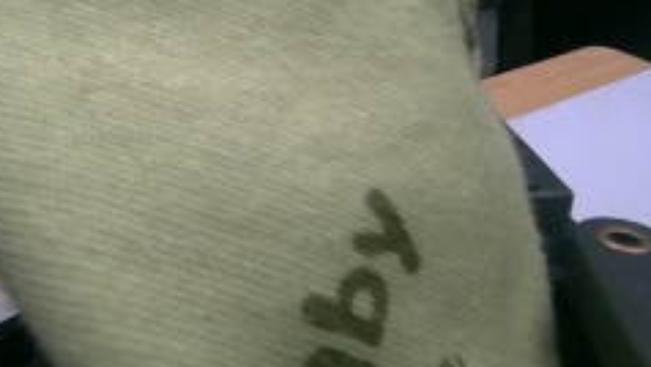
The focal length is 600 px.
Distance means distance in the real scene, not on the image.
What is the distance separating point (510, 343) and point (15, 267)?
56mm

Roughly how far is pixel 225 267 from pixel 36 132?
20 mm

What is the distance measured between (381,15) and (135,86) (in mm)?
29

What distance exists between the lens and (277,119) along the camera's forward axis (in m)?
0.058

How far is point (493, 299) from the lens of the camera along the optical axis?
7.2 cm

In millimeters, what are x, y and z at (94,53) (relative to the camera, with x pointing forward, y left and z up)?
(53, 21, 12)

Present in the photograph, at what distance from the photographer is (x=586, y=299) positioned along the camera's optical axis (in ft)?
0.259

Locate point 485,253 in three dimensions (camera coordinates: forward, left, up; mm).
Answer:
(72, -19, -8)

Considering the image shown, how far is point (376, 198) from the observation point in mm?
62

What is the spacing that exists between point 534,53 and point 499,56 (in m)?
0.137

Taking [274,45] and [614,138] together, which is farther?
[614,138]

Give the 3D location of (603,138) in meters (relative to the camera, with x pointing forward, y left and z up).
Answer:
(0.503, -0.230, 0.038)

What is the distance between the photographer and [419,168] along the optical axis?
6.6 centimetres

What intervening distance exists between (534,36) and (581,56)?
0.866 m

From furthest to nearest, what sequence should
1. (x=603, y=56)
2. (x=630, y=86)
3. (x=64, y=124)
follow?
(x=603, y=56) > (x=630, y=86) > (x=64, y=124)

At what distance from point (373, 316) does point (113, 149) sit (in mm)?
30

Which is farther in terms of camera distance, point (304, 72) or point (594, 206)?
point (594, 206)

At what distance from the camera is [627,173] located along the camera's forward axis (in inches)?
18.06

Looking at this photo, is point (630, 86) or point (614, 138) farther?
point (630, 86)

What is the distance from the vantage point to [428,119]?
68 millimetres

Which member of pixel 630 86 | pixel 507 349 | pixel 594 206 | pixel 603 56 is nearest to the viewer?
pixel 507 349

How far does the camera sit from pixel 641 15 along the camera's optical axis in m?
1.196

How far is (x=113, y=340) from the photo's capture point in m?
0.051
